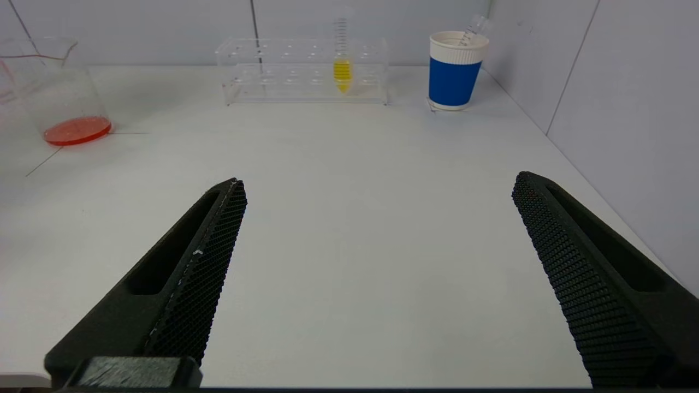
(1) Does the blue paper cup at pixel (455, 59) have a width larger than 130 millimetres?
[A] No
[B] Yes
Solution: A
